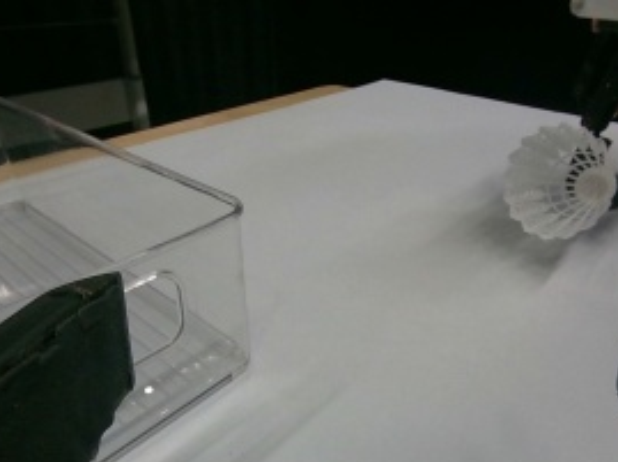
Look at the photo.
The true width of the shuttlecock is 7 cm.
